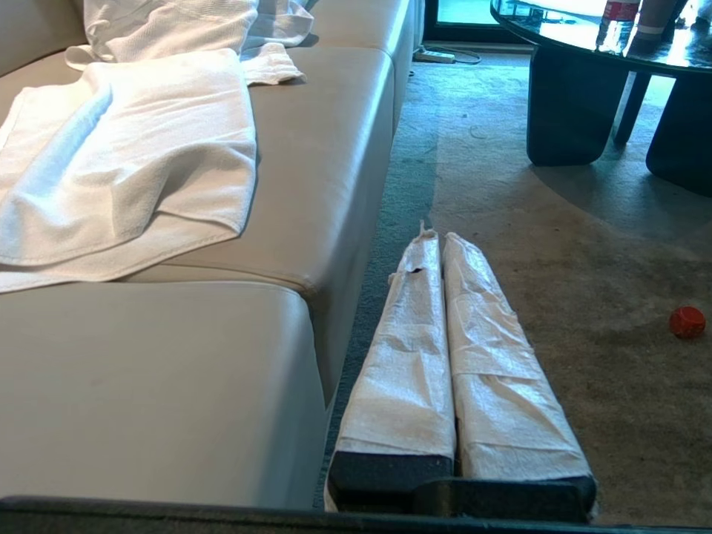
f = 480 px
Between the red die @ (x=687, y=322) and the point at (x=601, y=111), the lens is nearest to the red die @ (x=687, y=322).
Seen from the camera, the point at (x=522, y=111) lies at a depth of 69.8 in.
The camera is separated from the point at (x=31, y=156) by 25.8 in.
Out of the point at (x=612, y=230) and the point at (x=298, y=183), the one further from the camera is the point at (x=612, y=230).
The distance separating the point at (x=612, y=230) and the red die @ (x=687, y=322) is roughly 14.3 in.
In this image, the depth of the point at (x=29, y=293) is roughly 19.4 in.
